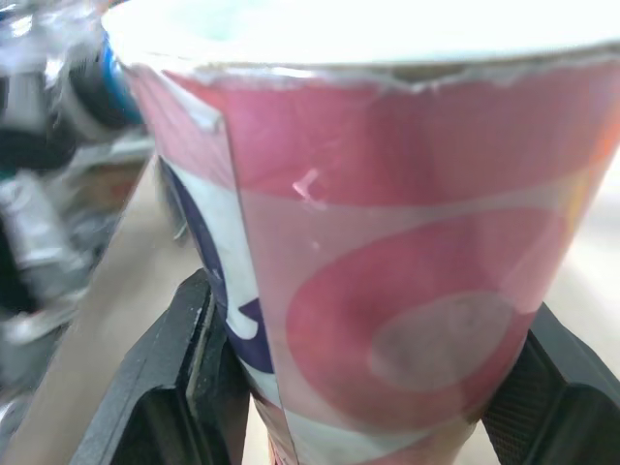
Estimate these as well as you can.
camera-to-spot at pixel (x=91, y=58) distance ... 25.5 cm
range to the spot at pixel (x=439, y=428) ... 6.2 cm
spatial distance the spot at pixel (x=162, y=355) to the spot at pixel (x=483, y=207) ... 5.2 cm
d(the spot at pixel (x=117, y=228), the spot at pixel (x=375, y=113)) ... 36.0 cm
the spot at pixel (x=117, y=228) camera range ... 34.8 cm
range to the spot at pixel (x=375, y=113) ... 4.0 cm
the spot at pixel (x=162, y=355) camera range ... 6.0 cm
